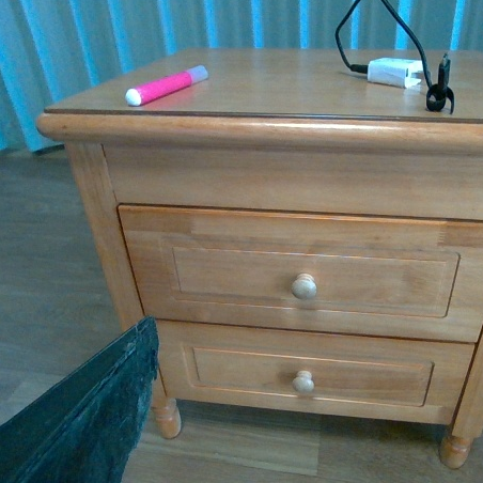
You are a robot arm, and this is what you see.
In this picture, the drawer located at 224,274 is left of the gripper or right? left
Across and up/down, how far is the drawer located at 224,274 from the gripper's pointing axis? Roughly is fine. left: 76 millimetres and down: 188 millimetres
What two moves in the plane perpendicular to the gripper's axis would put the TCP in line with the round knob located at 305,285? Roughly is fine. right: 5 millimetres and down: 182 millimetres
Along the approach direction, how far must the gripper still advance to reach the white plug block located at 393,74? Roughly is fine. 379 millimetres
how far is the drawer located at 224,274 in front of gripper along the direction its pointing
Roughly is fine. 283 millimetres
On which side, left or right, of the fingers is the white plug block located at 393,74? right
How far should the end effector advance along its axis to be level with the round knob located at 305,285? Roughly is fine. 256 millimetres
